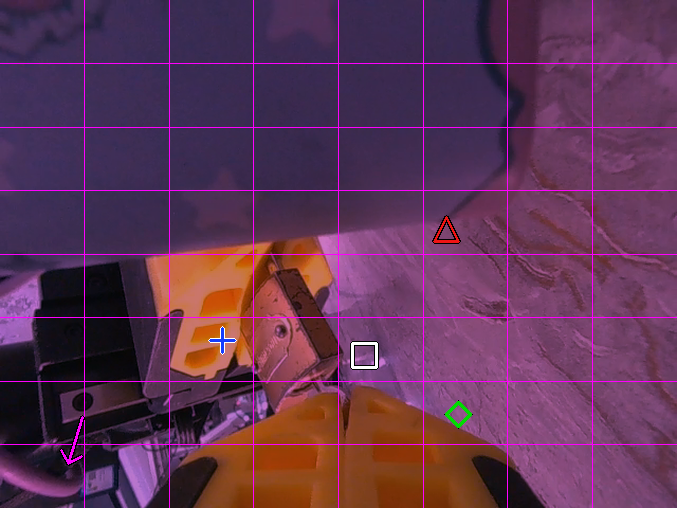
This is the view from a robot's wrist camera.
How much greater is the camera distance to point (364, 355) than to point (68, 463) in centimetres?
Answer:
10.5
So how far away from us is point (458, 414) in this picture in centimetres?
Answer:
15.0
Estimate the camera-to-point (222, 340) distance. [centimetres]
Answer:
12.0
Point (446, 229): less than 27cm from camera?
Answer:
yep
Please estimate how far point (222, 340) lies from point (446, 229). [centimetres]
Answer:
7.6
